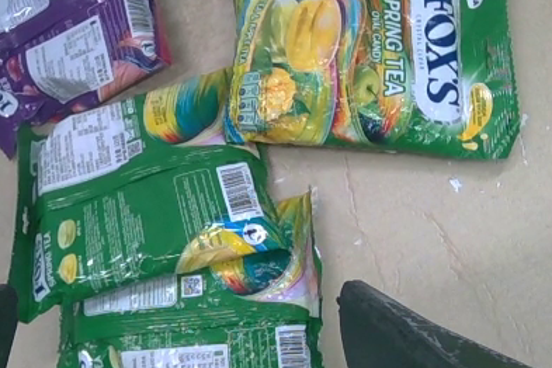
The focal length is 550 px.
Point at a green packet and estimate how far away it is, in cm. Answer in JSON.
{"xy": [207, 353], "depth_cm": 28.6}
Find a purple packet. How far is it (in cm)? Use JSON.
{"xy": [61, 37], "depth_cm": 36.8}
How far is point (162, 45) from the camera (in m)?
0.347
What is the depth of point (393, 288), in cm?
30.6
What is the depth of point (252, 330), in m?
0.284
